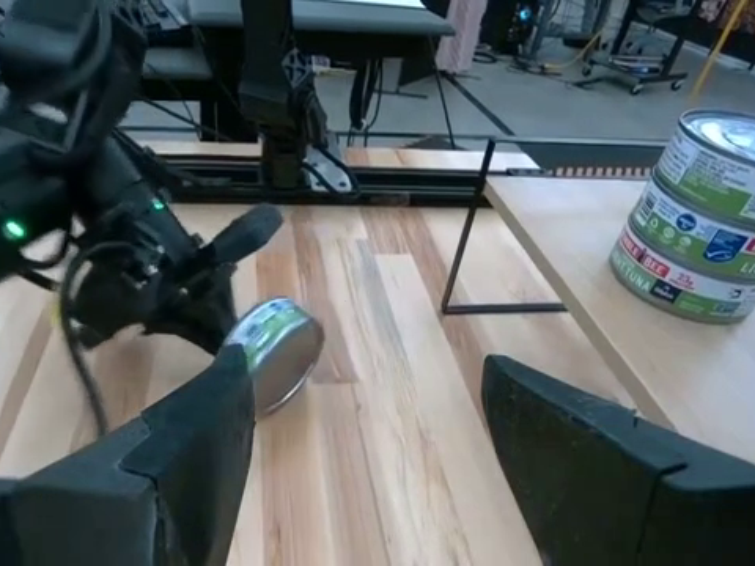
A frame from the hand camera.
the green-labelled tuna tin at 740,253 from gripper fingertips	26.0 cm
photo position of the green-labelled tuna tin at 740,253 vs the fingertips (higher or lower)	higher
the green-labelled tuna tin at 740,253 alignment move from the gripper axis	right by 20.5 cm, down by 2.0 cm
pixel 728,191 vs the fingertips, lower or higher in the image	higher
